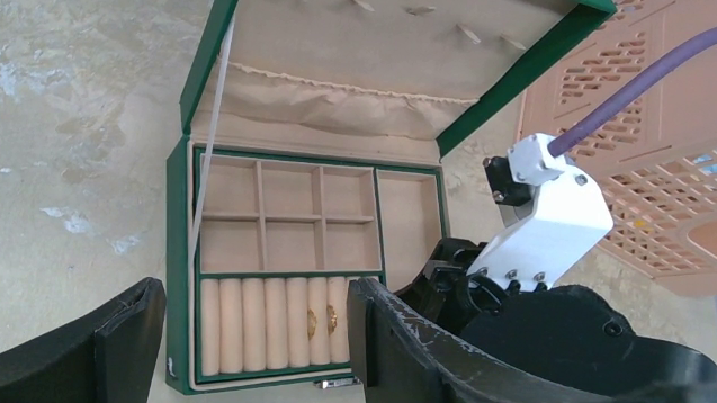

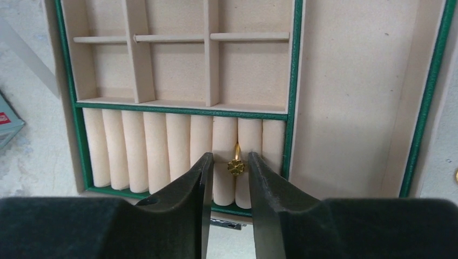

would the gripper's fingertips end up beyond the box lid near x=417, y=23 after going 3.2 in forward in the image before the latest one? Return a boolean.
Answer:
false
